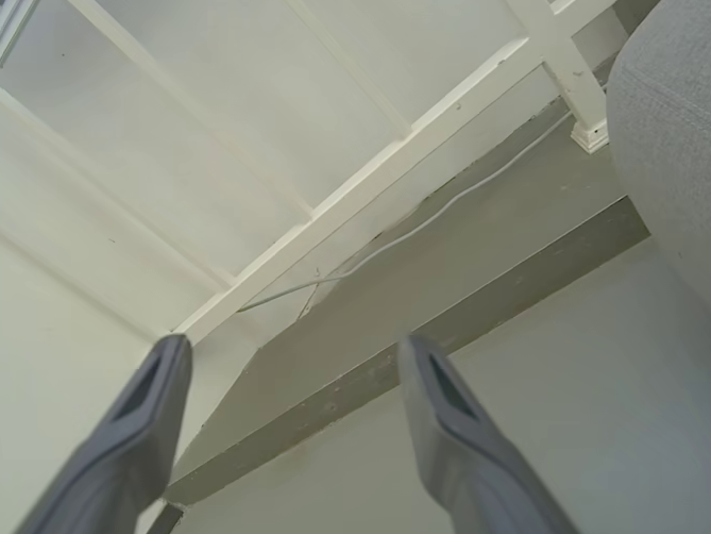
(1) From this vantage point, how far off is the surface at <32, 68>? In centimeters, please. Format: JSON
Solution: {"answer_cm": 86.6}
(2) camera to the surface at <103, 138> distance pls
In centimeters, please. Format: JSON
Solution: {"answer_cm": 94.2}
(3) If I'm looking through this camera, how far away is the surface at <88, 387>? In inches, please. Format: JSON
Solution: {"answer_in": 35.3}
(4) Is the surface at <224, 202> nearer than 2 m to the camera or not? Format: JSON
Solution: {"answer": true}
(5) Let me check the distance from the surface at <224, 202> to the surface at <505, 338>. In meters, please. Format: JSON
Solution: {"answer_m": 0.599}
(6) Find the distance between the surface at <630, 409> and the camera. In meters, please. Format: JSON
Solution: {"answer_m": 0.562}
